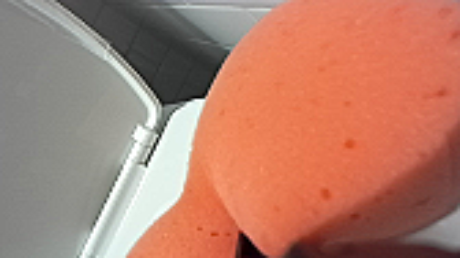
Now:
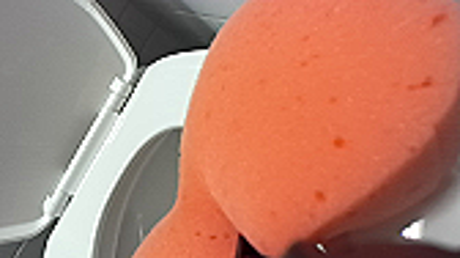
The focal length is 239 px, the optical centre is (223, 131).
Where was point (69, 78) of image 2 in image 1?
[88, 133]
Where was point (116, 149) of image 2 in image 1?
[146, 209]
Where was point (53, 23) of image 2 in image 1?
[65, 76]
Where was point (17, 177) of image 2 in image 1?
[40, 247]
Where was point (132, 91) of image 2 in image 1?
[157, 142]
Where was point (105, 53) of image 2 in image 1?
[124, 100]
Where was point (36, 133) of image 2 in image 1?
[57, 197]
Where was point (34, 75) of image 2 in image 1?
[48, 136]
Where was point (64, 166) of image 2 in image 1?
[89, 228]
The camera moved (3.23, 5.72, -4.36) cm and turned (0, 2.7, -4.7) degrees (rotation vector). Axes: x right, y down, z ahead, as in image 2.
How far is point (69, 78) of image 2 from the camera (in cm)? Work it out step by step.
Same point in image 1: (88, 133)
Lens distortion: small
Corrected for the turn = (88, 133) rotated by (0, -2.7, 4.7) degrees = (73, 121)
Parallax in y = 121 - 78 = 43 px
Pixels from centre = 121 - 131 = -10 px
Depth = (focal length * move down - pixels from centre * move ahead) / parallax = (239 * 5.72 - (-10) * (-4.36)) / 43 = (1367.08 - 43.6) / 43 = 1323.48 / 43 = 30.8 cm
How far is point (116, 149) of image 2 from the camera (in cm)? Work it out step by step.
Same point in image 1: (146, 209)
Lens distortion: small
Corrected for the turn = (146, 209) rotated by (0, -2.7, 4.7) degrees = (127, 203)
Parallax in y = 203 - 149 = 54 px
Pixels from centre = 203 - 131 = 72 px
Depth = (focal length * move down - pixels from centre * move ahead) / parallax = (239 * 5.72 - 72 * (-4.36)) / 54 = (1367.08 - (-313.92)) / 54 = 1681 / 54 = 31.1 cm
